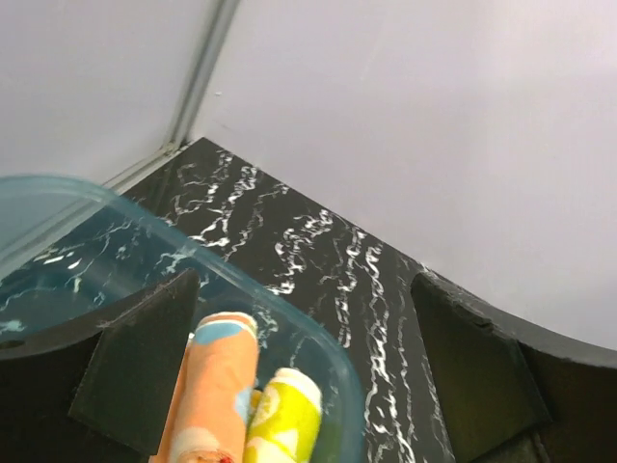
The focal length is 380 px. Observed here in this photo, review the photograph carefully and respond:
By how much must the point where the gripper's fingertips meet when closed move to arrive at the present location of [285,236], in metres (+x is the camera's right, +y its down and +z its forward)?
(-0.036, -0.017, 0.443)

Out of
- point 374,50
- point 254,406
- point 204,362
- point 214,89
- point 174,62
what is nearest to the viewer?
point 204,362

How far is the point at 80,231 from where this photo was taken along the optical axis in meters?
0.37

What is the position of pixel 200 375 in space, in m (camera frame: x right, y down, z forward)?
(-0.083, 0.106, 0.283)

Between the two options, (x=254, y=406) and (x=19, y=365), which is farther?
(x=254, y=406)

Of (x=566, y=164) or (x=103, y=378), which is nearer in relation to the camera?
(x=103, y=378)

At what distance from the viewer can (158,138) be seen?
62.1cm

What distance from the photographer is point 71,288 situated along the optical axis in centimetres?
35.0

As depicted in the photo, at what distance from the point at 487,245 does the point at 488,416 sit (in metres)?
0.69

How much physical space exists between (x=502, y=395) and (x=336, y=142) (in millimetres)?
609

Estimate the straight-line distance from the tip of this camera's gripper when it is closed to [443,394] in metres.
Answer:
0.06

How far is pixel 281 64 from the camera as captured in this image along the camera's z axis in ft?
2.00

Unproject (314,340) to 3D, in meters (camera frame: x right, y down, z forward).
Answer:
(0.005, 0.099, 0.353)

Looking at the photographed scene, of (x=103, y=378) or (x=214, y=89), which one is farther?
(x=214, y=89)

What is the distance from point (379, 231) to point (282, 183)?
209 millimetres

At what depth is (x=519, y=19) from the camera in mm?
515

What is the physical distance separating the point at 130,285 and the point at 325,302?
25.0 centimetres

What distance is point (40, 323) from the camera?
12.38 inches

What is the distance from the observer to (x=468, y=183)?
2.141ft

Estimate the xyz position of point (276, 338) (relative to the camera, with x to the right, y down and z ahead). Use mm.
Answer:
(-33, 100, 365)

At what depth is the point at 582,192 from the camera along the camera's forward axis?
24.50 inches

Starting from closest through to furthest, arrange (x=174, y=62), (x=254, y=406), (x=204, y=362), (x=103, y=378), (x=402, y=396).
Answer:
(x=103, y=378), (x=204, y=362), (x=254, y=406), (x=402, y=396), (x=174, y=62)

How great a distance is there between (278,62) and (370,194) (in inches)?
10.97

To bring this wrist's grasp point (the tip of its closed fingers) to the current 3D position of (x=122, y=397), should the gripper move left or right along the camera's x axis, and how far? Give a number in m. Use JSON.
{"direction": "left", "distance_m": 0.044}

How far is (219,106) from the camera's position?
667mm

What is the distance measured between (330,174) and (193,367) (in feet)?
1.55

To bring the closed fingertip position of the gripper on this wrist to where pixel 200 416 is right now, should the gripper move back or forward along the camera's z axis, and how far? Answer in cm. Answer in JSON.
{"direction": "forward", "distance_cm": 10.7}
